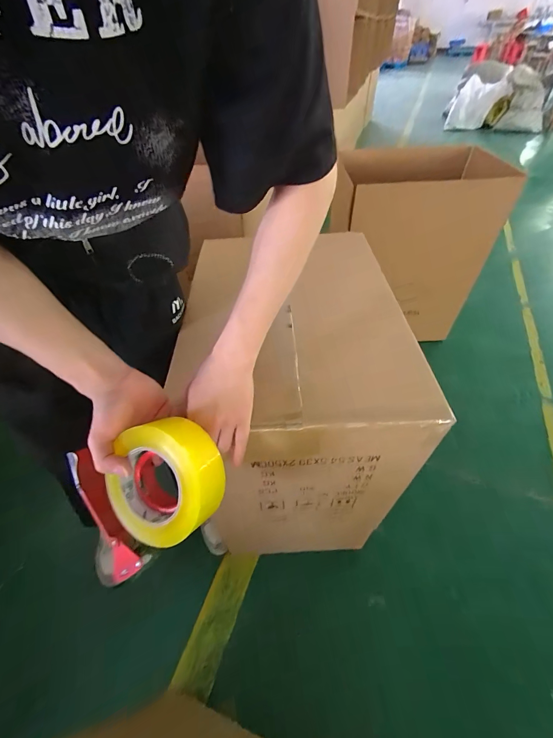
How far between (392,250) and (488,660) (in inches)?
58.03

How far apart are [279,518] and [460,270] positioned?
3.898ft

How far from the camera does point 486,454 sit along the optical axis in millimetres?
1277

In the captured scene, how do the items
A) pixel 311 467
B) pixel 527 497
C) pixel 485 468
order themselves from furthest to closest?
pixel 485 468, pixel 527 497, pixel 311 467

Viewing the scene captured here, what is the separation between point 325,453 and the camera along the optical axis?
45.9 cm

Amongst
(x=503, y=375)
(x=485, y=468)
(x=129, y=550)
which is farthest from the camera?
(x=503, y=375)

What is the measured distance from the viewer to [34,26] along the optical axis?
17.5 cm

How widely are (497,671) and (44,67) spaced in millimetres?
1368

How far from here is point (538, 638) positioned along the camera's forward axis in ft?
2.71

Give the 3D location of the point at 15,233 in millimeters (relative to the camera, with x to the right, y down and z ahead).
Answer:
(-245, -127, 285)

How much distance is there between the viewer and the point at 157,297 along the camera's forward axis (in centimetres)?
51.5

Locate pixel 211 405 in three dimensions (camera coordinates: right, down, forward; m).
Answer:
(-0.081, 0.045, 0.376)

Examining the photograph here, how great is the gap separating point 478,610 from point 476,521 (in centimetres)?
28.0

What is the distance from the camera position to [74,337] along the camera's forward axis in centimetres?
34.3

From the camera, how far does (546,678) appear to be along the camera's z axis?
0.77 meters

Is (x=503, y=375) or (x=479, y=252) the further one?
(x=503, y=375)

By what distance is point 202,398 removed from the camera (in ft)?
1.23

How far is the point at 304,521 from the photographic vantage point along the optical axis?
2.288ft

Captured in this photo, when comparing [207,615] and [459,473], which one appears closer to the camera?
[207,615]

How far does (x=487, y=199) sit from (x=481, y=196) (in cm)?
2.7

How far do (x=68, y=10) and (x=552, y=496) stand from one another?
1501 mm

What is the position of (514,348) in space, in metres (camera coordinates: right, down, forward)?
(1.202, -0.104, 1.533)

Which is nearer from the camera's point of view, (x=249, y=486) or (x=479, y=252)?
(x=249, y=486)
